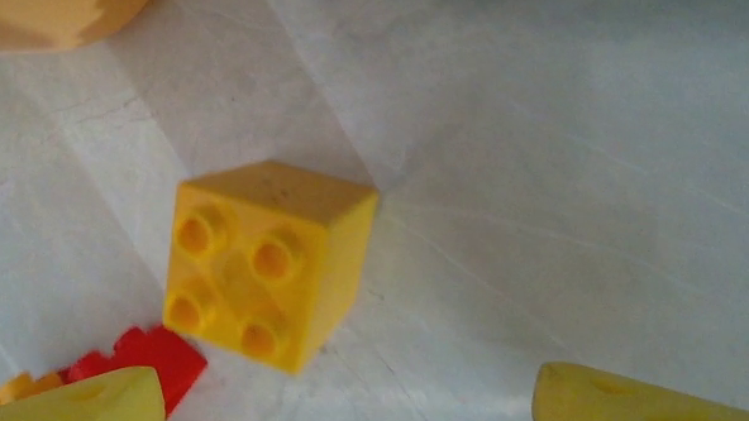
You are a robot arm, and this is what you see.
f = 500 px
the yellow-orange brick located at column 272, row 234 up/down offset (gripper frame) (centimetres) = 2.9 up
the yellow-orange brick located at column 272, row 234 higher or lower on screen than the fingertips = higher
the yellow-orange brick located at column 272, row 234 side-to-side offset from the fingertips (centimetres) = 1.3 left
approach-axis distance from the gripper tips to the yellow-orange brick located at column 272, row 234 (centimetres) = 0.9
